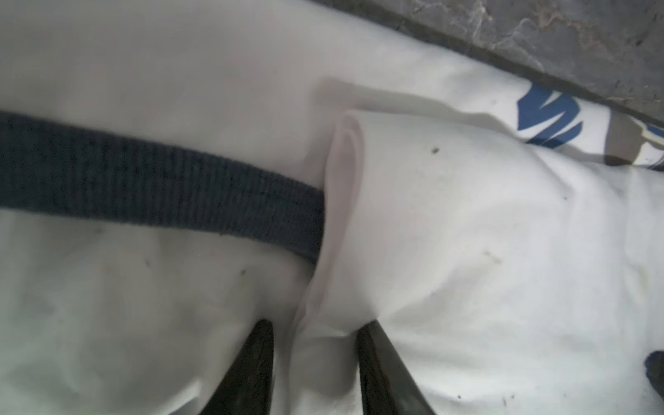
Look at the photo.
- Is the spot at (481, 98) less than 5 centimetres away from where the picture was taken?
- No
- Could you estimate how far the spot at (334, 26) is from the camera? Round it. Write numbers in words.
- Eight centimetres
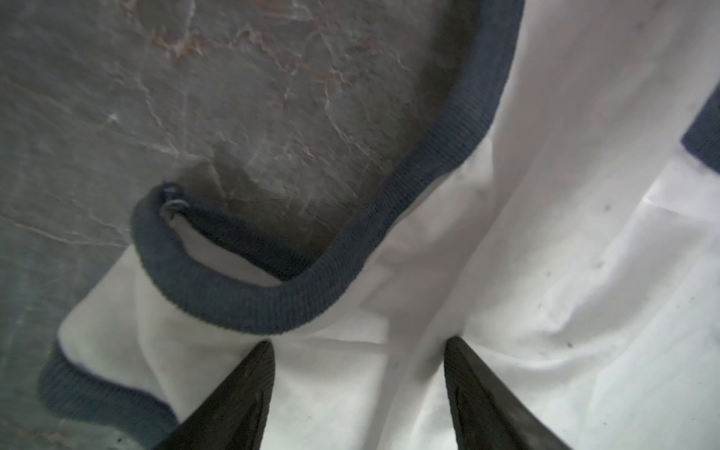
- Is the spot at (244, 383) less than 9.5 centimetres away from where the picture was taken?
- Yes
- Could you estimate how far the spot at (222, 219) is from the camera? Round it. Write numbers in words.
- Eight centimetres
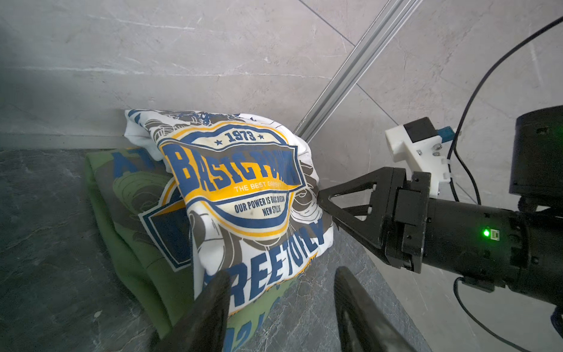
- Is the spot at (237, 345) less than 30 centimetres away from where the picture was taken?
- Yes
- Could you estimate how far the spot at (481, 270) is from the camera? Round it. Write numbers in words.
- Fifteen centimetres
